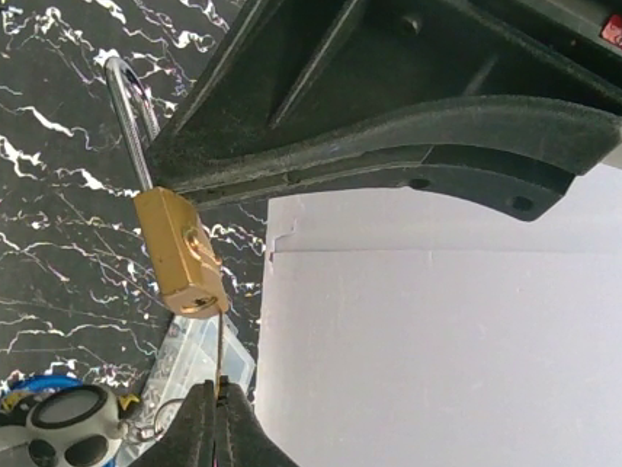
Can you estimate how long the brass padlock is in millimetres? Return JSON.
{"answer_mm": 34}

Work out how far the brass padlock is from the camera's viewpoint. I need it in millimetres. Return JSON.
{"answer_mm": 140}

